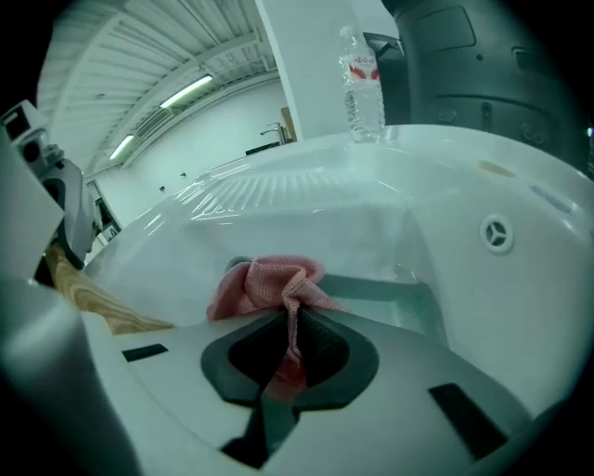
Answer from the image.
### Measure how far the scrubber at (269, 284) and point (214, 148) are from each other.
158.4 inches

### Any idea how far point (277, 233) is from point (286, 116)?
60.8 inches

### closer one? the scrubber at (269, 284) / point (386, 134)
the scrubber at (269, 284)

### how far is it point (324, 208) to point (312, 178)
4.6 inches

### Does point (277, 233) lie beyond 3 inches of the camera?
yep

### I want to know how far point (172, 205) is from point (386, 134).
15.7 inches

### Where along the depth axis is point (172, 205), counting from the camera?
7.2 inches

